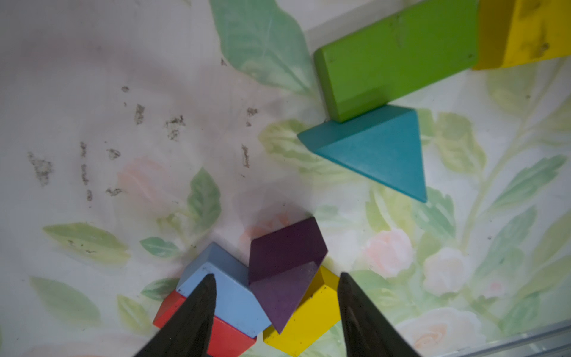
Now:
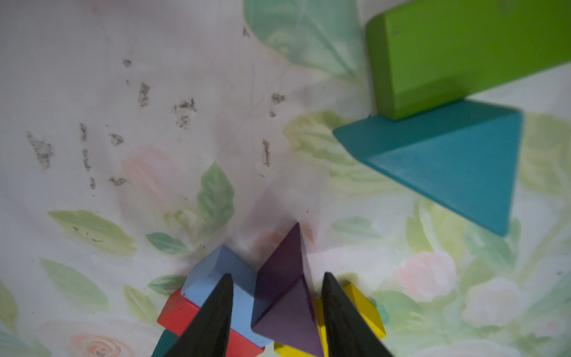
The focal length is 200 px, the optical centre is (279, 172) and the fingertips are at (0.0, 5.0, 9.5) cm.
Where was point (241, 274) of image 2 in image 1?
[232, 268]
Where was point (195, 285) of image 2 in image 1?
[187, 283]
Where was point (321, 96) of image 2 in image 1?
[286, 108]
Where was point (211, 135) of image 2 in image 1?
[198, 144]
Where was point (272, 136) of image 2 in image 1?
[249, 142]
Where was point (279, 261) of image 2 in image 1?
[263, 249]
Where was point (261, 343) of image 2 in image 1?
[252, 333]
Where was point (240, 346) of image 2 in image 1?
[232, 338]
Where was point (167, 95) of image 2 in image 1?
[159, 113]
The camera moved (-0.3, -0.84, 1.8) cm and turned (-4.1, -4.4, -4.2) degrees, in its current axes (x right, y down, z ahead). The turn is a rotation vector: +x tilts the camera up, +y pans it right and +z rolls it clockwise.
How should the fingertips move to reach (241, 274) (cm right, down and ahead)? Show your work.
Same point in image 1: (232, 268)
Lens distortion: small
Without the rotation = (232, 268) rotated by (4.1, 4.4, 4.2) degrees = (243, 247)
Disparity in y = 247 - 274 = -27 px
Pixels from centre = 247 - 172 = 75 px
Depth = (focal length × move down - pixels from centre × move ahead) / disparity = (200 × (-0.84) - 75 × 1.8) / (-27) = (-168 - 135) / (-27) = -303 / (-27) = 11.2 cm
Right of the camera ≈ -2.1 cm
Down from the camera ≈ 5.3 cm
From the fingertips = (right, down, depth) - fingertips = (-2.1, 5.3, 11.2) - (0.0, 5.0, 9.5) = (-2.1, 0.3, 1.7) cm
Between the fingers? maybe
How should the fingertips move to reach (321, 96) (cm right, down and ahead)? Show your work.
Same point in image 1: (286, 108)
Lens distortion: small
Without the rotation = (286, 108) rotated by (4.1, 4.4, 4.2) degrees = (307, 93)
Disparity in x = 307 - 321 = -14 px
Pixels from centre = 307 - 279 = 28 px
Depth = (focal length × move right - pixels from centre × move ahead) / disparity = (200 × (-0.3) - 28 × 1.8) / (-14) = (-60 - 50.4) / (-14) = -110.4 / (-14) = 7.9 cm
Right of the camera ≈ 1.7 cm
Down from the camera ≈ -2.8 cm
From the fingertips = (right, down, depth) - fingertips = (1.7, -2.8, 7.9) - (0.0, 5.0, 9.5) = (1.7, -7.8, -1.6) cm
Between the fingers? no
